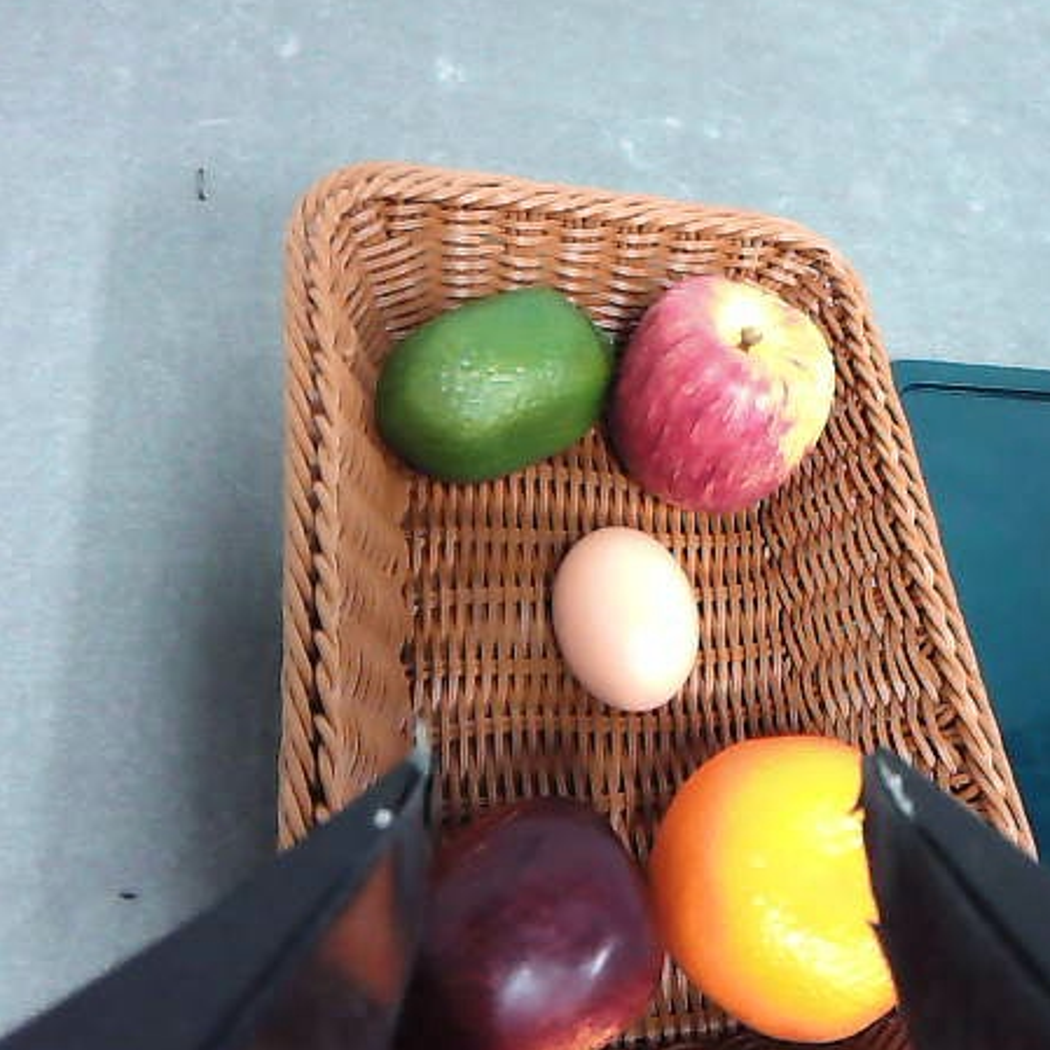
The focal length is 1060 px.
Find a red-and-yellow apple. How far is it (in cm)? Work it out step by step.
Position in the image: (726, 384)
Endpoints: (669, 498), (771, 293)
Span in pixels = √((771 - 669)² + (498 - 293)²) = 229 px
Physical span ≈ 7.7 cm
Depth = focal length · physical span / span in pixels = 1060 · 7.7 / 229 = 35.6 cm
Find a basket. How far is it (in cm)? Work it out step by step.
Position in the image: (419, 578)
Endpoints: (287, 508), (930, 517)
Span in pixels = √((930 - 287)² + (517 - 508)²) = 643 px
Physical span ≈ 19.7 cm
Depth = focal length · physical span / span in pixels = 1060 · 19.7 / 643 = 32.5 cm
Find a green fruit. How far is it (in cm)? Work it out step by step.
Position in the image: (496, 384)
Endpoints: (381, 432), (605, 339)
Span in pixels = √((605 - 381)² + (432 - 339)²) = 243 px
Physical span ≈ 7.7 cm
Depth = focal length · physical span / span in pixels = 1060 · 7.7 / 243 = 33.6 cm
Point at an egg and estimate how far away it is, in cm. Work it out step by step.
Position in the image: (620, 595)
Endpoints: (625, 527), (625, 709)
Span in pixels = 709 - 527 = 182 px
Physical span ≈ 5.7 cm
Depth = focal length · physical span / span in pixels = 1060 · 5.7 / 182 = 33.2 cm
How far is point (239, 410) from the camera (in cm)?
35.7
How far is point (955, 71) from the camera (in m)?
0.59
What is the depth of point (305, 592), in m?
0.27
